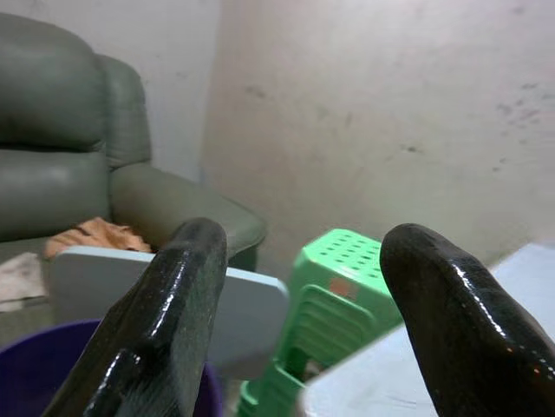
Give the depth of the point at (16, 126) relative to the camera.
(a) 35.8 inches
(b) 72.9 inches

(a) 35.8 inches

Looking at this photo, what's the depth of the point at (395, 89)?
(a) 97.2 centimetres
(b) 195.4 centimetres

(a) 97.2 centimetres

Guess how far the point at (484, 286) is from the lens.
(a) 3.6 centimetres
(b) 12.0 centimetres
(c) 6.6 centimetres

(c) 6.6 centimetres

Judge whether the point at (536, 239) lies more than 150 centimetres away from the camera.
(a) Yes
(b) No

(b) No

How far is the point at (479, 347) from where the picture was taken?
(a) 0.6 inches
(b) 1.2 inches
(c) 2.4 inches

(c) 2.4 inches

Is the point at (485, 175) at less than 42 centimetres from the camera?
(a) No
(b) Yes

(a) No

